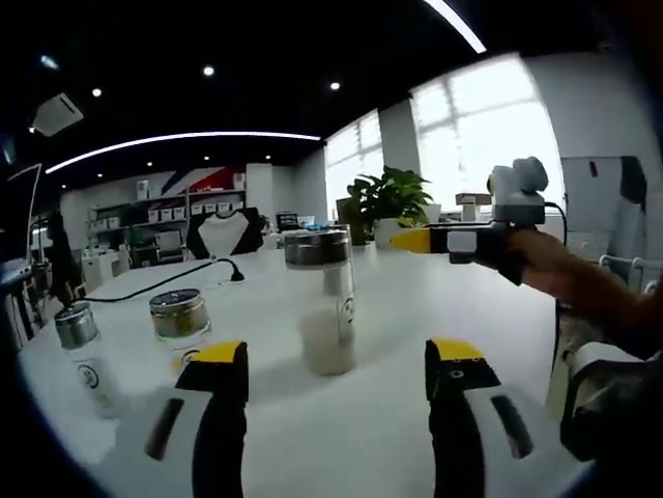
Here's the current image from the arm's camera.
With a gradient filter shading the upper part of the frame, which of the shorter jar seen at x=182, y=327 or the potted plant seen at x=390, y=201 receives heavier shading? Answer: the potted plant
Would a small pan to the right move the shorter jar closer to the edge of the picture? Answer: yes
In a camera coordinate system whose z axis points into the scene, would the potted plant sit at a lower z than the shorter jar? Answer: no
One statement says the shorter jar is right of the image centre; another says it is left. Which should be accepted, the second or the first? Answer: the second
